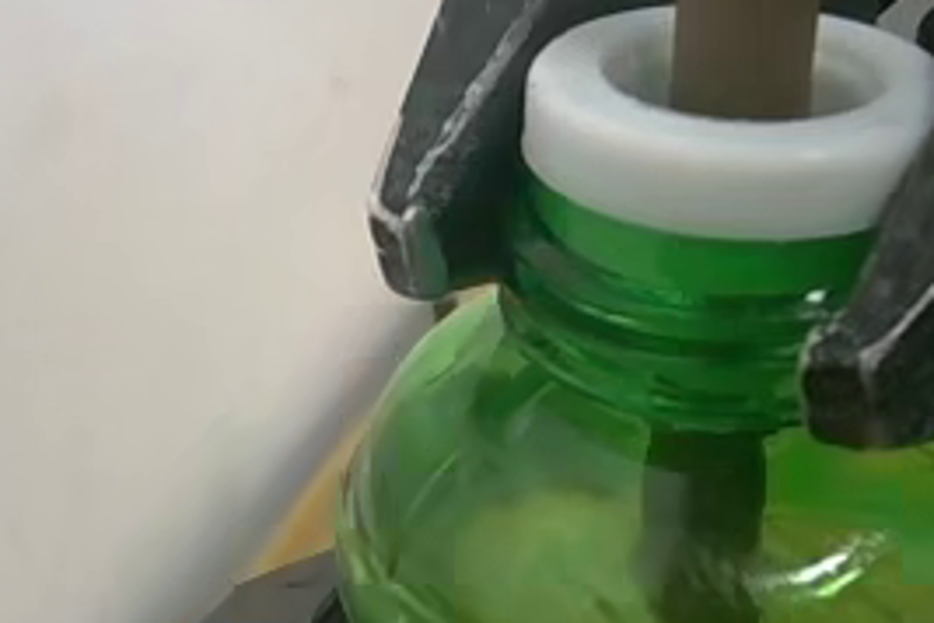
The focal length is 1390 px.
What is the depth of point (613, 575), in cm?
7.1
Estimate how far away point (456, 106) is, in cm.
7.5
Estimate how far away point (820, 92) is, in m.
0.07
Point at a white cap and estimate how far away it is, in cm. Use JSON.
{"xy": [610, 148], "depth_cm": 6.2}
